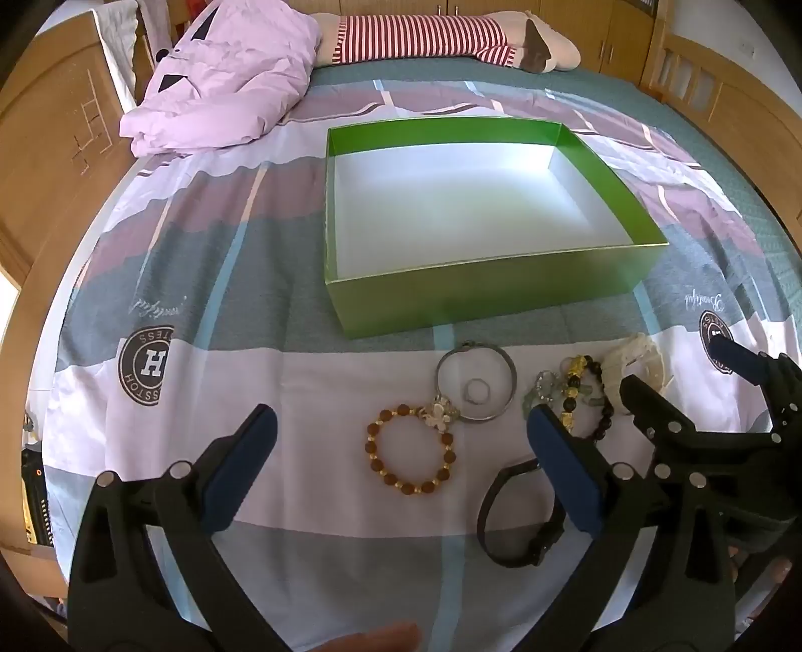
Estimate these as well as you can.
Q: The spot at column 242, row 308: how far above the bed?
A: 0.0 centimeters
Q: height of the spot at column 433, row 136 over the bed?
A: 5.0 centimeters
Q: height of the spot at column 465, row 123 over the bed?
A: 6.4 centimeters
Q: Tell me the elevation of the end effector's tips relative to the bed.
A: 7.7 centimeters
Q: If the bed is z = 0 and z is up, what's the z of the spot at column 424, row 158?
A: 2.1 centimeters
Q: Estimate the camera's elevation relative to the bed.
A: 20.8 centimeters
